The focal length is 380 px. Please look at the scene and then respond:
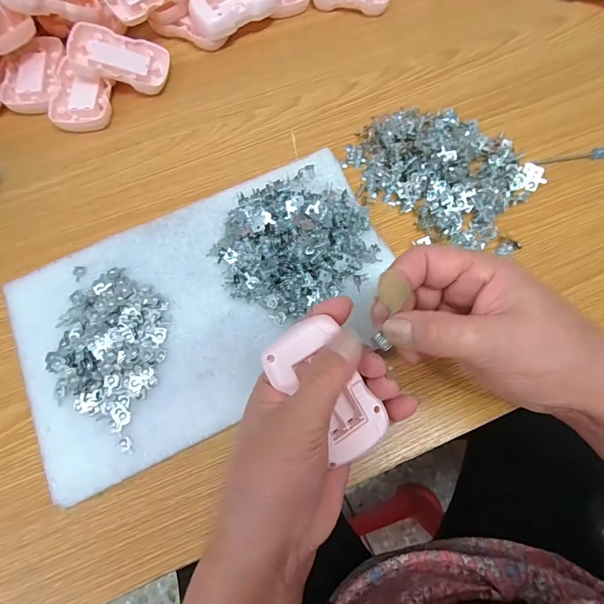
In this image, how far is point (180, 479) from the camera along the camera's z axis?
27.6 centimetres

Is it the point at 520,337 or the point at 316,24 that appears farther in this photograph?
the point at 316,24

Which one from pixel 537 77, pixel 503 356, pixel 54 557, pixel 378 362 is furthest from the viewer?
pixel 537 77

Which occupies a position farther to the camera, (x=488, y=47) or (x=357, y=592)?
(x=488, y=47)

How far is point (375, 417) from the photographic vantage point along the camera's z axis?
9.12 inches

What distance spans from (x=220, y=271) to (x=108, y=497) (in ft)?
0.606

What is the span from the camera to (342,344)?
0.212m

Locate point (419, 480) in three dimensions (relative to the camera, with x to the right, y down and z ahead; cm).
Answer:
(29.4, 44.8, 96.2)

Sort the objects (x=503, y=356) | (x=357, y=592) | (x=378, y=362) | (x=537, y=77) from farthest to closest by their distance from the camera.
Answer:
(x=537, y=77)
(x=357, y=592)
(x=378, y=362)
(x=503, y=356)

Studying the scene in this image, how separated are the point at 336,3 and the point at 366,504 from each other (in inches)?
38.79

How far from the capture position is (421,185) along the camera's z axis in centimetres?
34.1

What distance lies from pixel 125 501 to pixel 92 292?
0.161m

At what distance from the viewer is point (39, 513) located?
0.897 ft

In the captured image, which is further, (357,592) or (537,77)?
(537,77)

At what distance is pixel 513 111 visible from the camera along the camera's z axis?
1.288 feet

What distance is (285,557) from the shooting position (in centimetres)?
20.1

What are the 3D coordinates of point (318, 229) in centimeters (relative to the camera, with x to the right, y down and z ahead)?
(1.3, -5.7, 30.1)

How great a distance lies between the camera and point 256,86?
39.8cm

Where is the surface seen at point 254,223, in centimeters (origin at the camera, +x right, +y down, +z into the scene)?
(-3.8, -6.3, 30.7)

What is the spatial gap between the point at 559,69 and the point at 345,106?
9.33 inches

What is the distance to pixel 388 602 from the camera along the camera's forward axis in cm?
29.7

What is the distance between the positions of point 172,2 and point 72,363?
1.216ft

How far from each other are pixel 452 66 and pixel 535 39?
106mm
